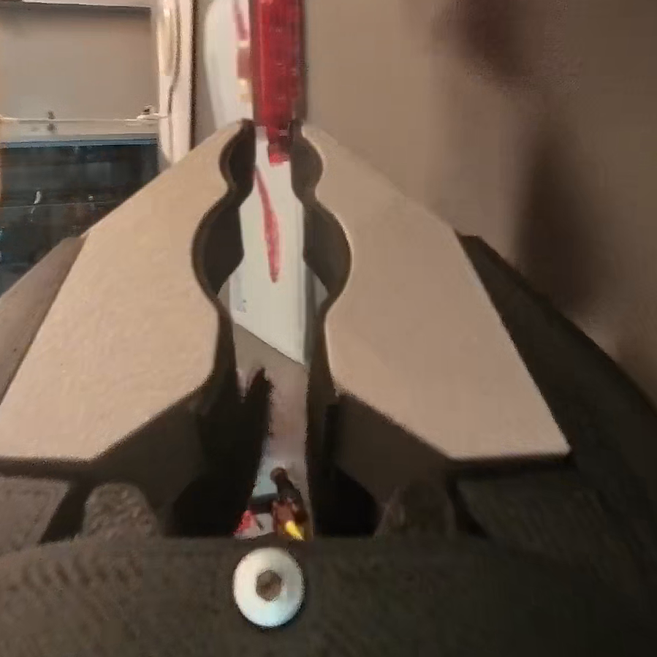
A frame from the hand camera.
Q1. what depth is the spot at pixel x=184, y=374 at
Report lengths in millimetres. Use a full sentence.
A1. The estimated depth of the spot at pixel x=184, y=374 from the camera is 75 millimetres.

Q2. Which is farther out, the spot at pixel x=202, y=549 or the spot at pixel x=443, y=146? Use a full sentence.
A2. When the spot at pixel x=202, y=549 and the spot at pixel x=443, y=146 are compared by camera distance, the farther is the spot at pixel x=443, y=146.

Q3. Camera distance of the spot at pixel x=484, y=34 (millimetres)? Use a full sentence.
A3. Along the camera's viewing axis, the spot at pixel x=484, y=34 is 126 millimetres out.

